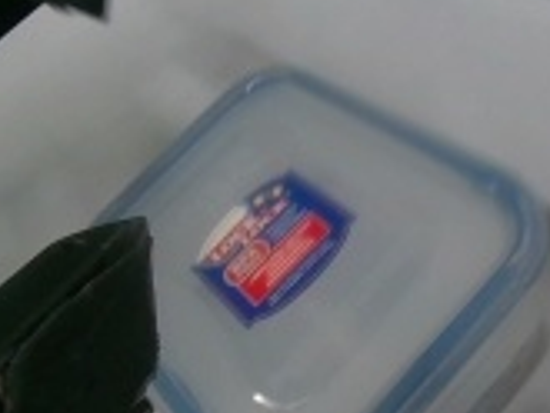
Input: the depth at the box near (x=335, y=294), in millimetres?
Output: approximately 162 mm
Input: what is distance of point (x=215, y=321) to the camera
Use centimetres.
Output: approximately 17.6 cm
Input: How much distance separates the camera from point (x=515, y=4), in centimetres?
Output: approximately 26.4 cm
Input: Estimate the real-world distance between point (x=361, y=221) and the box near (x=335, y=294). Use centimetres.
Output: approximately 2.0 cm
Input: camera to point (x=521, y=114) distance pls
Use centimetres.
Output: approximately 23.1 cm
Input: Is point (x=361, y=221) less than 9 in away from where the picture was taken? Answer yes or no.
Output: yes
